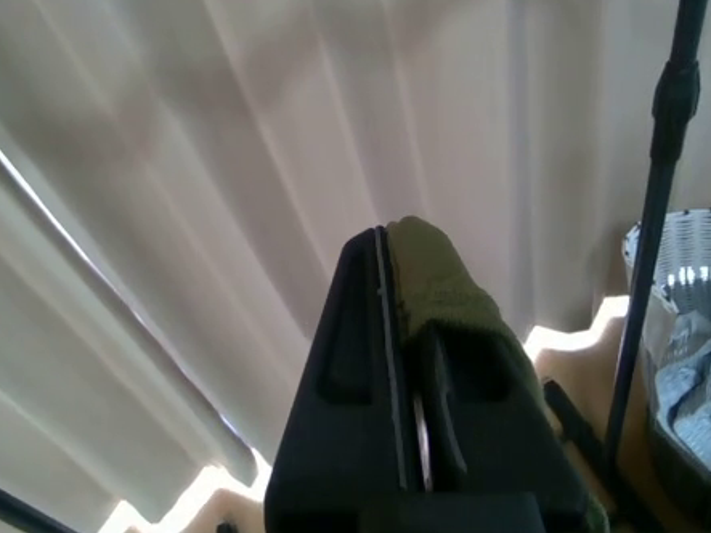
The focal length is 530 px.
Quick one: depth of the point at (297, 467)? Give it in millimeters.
I'd estimate 73 mm.

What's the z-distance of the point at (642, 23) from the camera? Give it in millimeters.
The point at (642, 23) sits about 752 mm away.

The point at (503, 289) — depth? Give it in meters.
About 1.008 m from the camera.

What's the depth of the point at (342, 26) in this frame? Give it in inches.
The depth is 24.2 in.

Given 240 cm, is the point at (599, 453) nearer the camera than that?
yes

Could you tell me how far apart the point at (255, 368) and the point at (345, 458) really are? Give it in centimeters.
approx 93.1 cm

